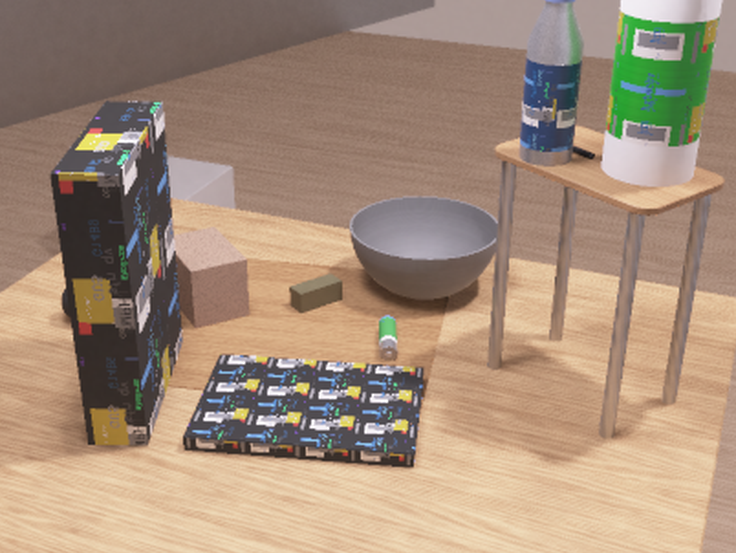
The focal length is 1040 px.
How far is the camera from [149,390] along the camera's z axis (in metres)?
1.051

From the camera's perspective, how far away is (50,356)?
3.946ft

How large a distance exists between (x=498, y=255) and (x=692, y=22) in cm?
32.0

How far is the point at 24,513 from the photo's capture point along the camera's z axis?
3.147 ft

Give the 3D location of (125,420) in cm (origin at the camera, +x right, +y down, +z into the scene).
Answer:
(-24.2, 14.3, 103.6)

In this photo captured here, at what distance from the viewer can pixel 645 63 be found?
0.941m

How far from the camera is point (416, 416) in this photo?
3.516 feet

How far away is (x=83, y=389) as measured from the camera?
3.344ft

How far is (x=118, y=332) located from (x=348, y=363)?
0.280 meters

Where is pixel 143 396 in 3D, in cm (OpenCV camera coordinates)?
(-22.2, 11.9, 102.7)

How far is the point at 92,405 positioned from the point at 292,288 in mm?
340

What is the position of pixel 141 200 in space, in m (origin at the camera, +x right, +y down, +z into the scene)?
(-0.219, -0.074, 1.007)

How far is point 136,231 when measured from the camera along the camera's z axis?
3.233 ft

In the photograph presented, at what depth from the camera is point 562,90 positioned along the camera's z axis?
99.7 centimetres

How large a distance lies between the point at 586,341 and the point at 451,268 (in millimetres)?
183

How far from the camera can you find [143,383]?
3.366 feet

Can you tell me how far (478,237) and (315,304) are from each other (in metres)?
0.242
